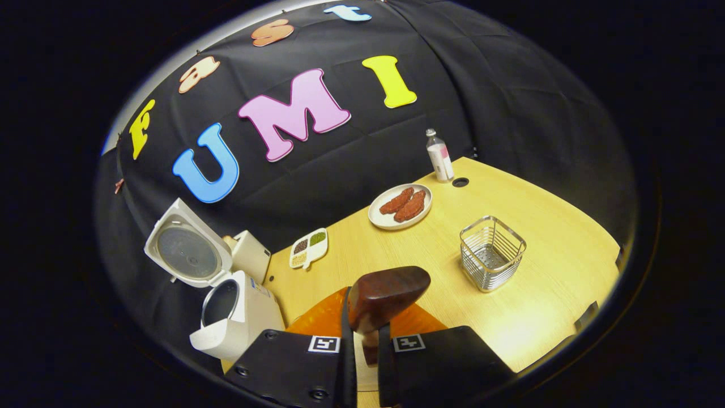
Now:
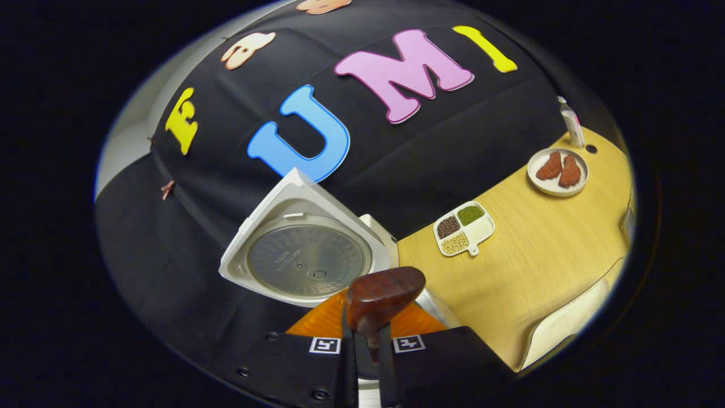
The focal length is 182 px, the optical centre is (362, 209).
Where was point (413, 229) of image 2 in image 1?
[283, 245]
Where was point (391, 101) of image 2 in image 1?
[271, 143]
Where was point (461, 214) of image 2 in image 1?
[312, 237]
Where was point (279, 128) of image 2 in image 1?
[194, 156]
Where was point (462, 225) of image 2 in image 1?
[308, 246]
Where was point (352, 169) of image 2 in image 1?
[241, 193]
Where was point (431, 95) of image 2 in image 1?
[304, 137]
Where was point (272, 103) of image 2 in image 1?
[193, 134]
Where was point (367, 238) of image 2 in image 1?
[211, 242]
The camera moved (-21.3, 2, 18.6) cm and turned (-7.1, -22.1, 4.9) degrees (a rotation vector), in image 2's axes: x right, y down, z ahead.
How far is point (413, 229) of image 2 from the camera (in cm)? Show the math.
Match in image 1: (283, 245)
Lens distortion: too large to triangulate
Depth: about 65.8 cm
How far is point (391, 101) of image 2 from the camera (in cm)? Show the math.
Match in image 1: (271, 143)
Lens distortion: too large to triangulate
Depth: about 42.6 cm
